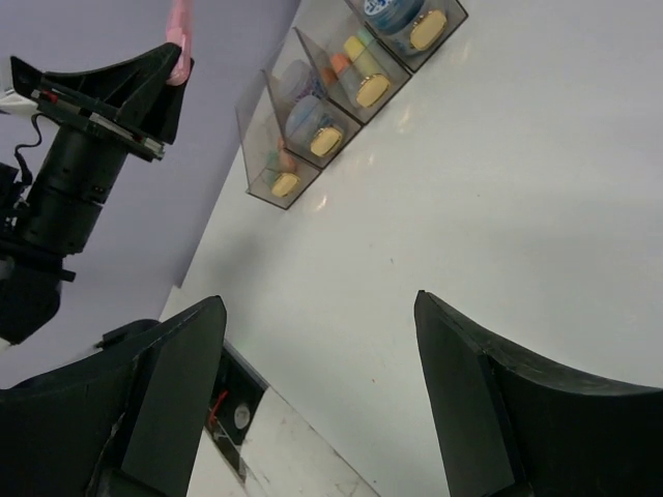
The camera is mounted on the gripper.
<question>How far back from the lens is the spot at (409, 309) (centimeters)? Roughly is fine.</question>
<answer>36</answer>
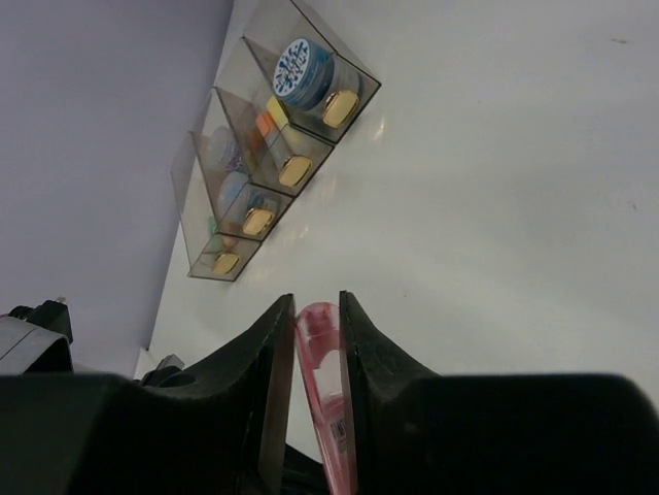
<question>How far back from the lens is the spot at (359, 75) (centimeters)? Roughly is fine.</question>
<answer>38</answer>
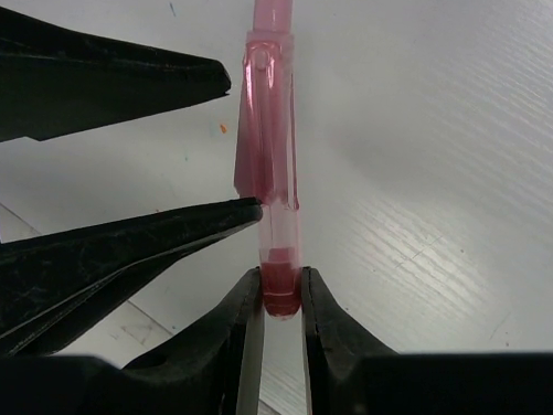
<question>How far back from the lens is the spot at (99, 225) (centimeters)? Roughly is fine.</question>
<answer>10</answer>
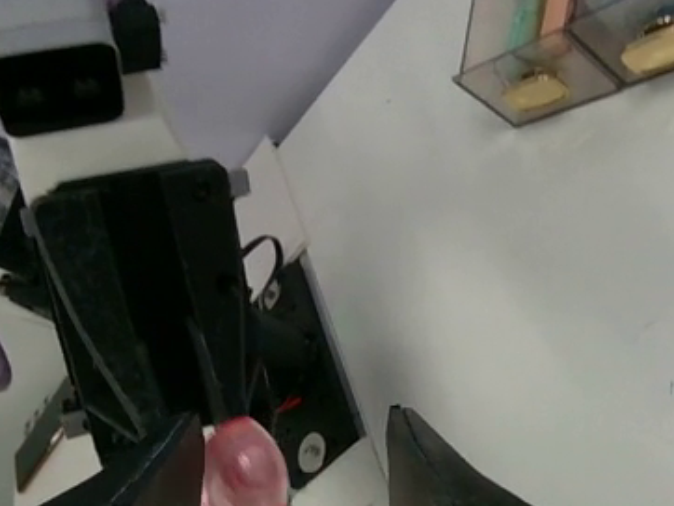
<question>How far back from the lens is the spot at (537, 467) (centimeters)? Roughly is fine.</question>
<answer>39</answer>
